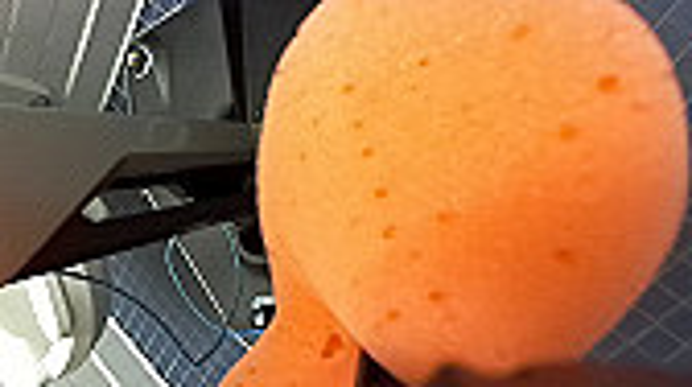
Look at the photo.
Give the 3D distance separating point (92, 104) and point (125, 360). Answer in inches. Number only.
29.6
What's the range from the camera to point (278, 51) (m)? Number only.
0.531
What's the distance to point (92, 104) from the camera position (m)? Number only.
1.047
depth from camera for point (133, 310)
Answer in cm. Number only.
103.9
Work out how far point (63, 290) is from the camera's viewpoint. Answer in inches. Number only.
22.2
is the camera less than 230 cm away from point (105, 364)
Yes.
